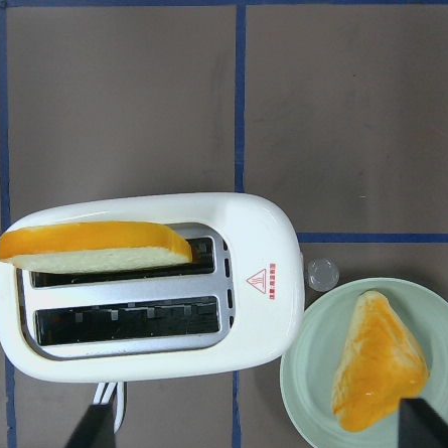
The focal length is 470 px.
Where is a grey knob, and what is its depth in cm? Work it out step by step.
Position in the image: (323, 272)
Opposite edges: (322, 259), (322, 292)
Apparent size = 292 - 259 = 33 px
Physical size ~ 2.4 cm
Distance = focal length * physical size / apparent size = 470 * 2.4 / 33 = 34.2 cm
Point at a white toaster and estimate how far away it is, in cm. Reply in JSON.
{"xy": [259, 340], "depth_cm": 32.6}
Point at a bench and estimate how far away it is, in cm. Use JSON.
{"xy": [126, 101], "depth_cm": 47.8}
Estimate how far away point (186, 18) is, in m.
0.471
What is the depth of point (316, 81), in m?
0.474
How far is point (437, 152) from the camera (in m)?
0.479
